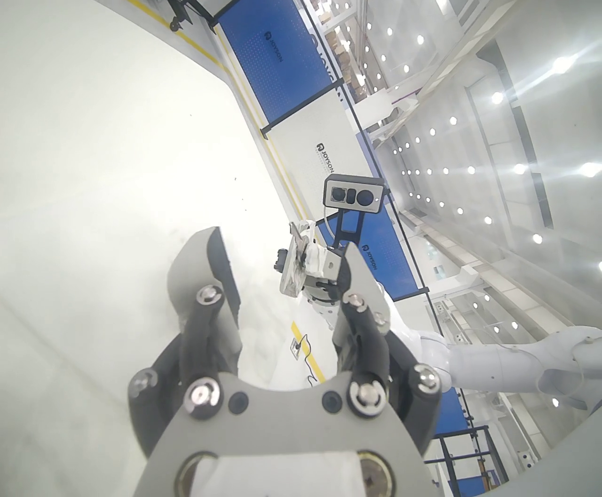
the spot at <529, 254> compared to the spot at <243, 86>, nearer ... spot at <243, 86>
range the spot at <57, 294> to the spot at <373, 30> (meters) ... 8.99
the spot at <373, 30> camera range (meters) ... 6.06
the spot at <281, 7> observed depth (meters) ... 2.26
